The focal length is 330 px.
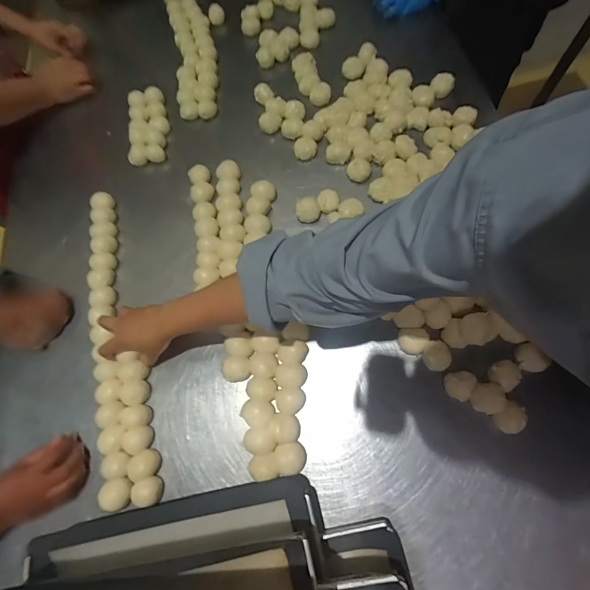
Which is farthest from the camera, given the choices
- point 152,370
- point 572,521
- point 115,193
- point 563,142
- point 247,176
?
point 115,193

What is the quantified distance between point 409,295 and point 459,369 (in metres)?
0.248

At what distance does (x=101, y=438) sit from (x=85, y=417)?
6.3cm

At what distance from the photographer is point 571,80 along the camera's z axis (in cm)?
107.9

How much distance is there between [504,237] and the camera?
206 mm

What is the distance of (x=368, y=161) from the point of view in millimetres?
600

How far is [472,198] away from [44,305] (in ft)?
2.171

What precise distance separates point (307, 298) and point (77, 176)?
0.730 metres

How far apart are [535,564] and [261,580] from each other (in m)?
0.342

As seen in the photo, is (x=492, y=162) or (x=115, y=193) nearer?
(x=492, y=162)

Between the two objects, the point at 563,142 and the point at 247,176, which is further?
the point at 247,176

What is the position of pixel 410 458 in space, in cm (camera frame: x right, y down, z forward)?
(16.3, 23.0, 45.9)

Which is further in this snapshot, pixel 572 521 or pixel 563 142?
pixel 572 521

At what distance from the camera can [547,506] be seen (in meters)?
0.419

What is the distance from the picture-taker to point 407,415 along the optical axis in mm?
478

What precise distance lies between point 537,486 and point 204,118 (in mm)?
856

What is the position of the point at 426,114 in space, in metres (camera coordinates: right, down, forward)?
(0.237, -0.326, 0.588)

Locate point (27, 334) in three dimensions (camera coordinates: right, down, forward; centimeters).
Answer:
(-46.0, 6.7, 56.1)

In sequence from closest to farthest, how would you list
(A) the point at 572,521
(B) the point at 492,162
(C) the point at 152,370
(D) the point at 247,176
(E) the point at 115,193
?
1. (B) the point at 492,162
2. (A) the point at 572,521
3. (C) the point at 152,370
4. (D) the point at 247,176
5. (E) the point at 115,193

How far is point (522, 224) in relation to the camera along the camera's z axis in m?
0.197

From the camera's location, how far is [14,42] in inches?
31.45

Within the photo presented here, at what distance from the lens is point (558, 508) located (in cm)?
41.6

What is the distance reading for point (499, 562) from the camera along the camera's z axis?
0.413 metres
